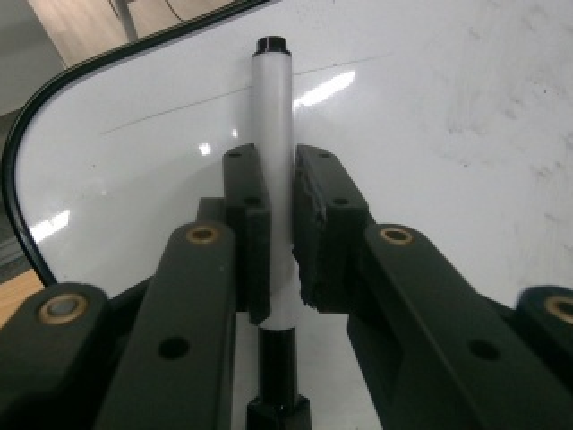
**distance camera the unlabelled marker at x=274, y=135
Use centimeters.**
Approximately 9.9 cm.

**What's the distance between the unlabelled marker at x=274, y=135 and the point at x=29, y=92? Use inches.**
Around 60.6 in.

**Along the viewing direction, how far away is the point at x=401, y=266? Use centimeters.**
7.1 cm or so.

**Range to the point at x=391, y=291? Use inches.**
It's about 2.7 in away.

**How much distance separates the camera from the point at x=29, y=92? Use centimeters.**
The point at x=29, y=92 sits about 127.9 cm away.

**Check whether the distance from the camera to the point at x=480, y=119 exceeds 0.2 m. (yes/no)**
No

